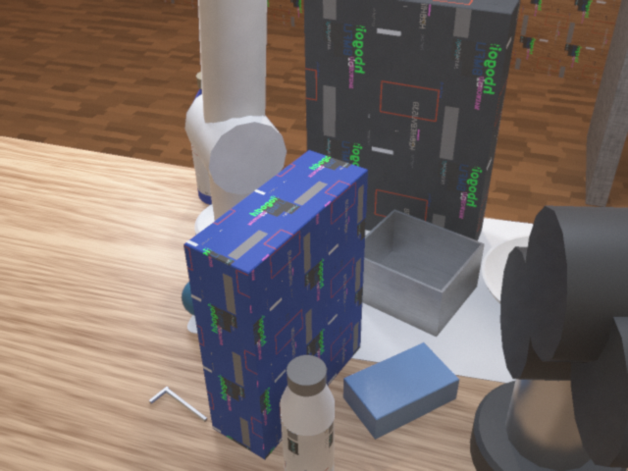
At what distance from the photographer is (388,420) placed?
61.4 centimetres

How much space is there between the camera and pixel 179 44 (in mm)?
3407

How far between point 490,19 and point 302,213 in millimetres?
291

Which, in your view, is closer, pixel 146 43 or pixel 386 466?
pixel 386 466

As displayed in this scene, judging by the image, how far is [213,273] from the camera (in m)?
0.500

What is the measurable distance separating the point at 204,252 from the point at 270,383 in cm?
13.4

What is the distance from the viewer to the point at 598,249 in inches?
15.25

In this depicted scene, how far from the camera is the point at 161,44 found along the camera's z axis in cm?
341.0

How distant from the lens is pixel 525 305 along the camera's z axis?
0.473m

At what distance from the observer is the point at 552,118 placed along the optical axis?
275.1 centimetres

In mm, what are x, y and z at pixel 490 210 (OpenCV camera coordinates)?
(573, -81, 2250)

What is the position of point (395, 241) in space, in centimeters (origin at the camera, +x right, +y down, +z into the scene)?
(9.7, 0.8, 82.1)

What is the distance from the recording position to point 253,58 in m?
0.686

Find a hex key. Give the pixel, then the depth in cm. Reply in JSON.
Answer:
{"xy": [179, 400], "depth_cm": 65.6}

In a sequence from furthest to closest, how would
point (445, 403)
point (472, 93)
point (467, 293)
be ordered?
point (467, 293)
point (472, 93)
point (445, 403)

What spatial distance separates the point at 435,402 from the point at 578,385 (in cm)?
21.7

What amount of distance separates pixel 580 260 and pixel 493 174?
210.9 cm

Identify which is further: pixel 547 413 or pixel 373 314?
pixel 373 314
